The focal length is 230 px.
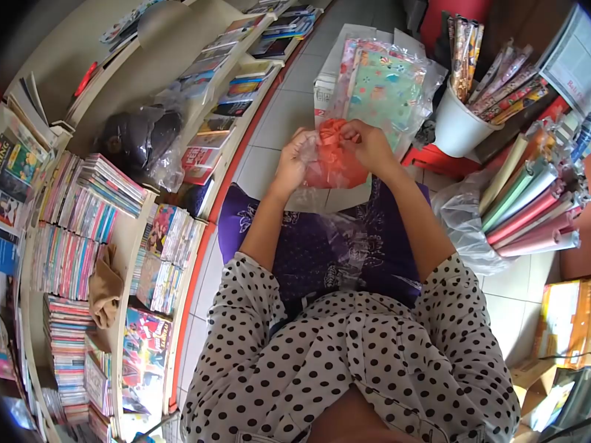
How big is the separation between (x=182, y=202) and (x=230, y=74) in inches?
27.18

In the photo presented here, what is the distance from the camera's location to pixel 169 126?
0.489 metres

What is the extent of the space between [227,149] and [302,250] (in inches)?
22.45

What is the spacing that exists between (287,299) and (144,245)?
0.554 metres

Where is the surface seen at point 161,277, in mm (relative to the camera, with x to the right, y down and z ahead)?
(-436, 178, 629)

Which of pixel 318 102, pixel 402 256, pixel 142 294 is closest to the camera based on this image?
pixel 402 256

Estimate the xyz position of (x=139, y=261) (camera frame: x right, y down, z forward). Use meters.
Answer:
(-0.533, 0.131, 0.636)

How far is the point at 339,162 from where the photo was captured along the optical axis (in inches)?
14.86

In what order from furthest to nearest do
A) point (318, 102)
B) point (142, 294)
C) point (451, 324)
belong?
point (318, 102) > point (142, 294) > point (451, 324)

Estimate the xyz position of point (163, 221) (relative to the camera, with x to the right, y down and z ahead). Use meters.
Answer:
(-0.438, -0.002, 0.663)

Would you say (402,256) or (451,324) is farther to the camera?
(402,256)

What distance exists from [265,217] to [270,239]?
0.039m

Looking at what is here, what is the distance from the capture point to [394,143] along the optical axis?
0.685 meters

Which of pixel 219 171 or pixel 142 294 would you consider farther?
pixel 219 171

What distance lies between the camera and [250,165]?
0.988 m

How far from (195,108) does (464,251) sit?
2.933 ft

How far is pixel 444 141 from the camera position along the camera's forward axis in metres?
0.636

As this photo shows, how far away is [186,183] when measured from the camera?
810 millimetres

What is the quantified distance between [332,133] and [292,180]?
11.1cm

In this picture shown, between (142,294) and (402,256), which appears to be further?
(142,294)

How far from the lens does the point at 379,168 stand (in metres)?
0.338

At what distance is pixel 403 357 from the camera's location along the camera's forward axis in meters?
0.208

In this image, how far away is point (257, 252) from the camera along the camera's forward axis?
374 millimetres
